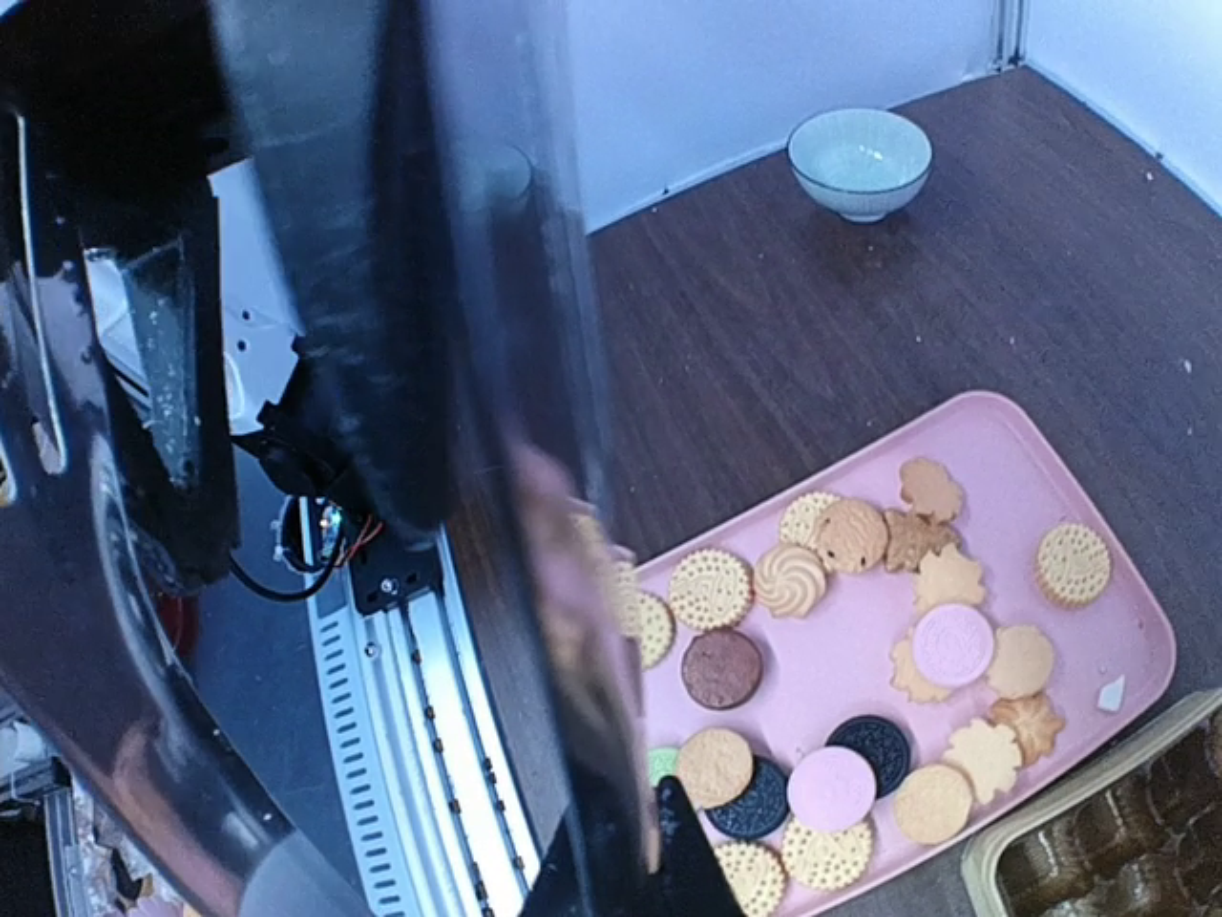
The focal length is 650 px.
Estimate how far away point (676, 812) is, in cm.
7.7
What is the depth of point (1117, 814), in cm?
22.6
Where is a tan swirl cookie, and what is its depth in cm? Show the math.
Position in the image: (791, 581)
Edge pixels: (790, 545), (790, 616)
Apparent size = 616 - 545 = 71 px
Real size ≈ 3.9 cm
Depth = focal length * real size / apparent size = 650 * 3.9 / 71 = 35.7 cm
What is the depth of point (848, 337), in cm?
42.2
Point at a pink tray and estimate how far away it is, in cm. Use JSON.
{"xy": [825, 660], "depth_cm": 32.8}
